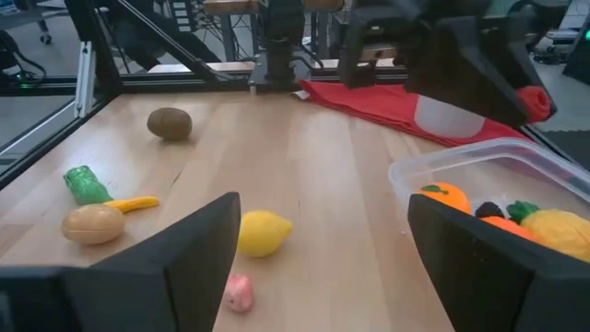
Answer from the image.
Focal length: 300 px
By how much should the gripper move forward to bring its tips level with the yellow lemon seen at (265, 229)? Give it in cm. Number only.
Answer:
14.0
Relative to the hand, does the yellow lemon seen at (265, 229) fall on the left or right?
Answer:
left
